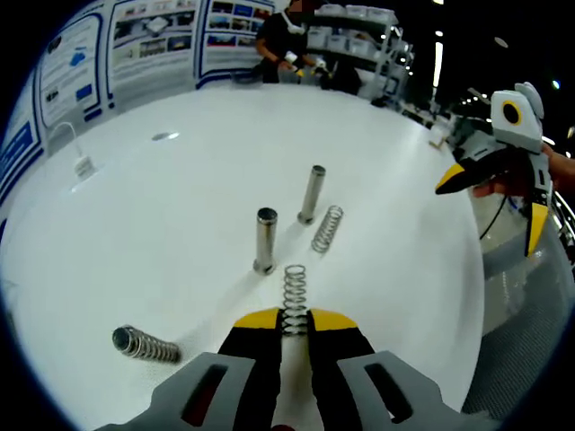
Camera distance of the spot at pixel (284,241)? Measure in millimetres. 164 millimetres
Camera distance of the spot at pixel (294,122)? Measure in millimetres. 401 millimetres
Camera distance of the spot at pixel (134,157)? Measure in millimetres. 232 millimetres
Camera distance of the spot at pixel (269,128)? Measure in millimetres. 350 millimetres
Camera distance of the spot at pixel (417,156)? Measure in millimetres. 423 millimetres
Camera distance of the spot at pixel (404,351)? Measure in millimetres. 102 millimetres
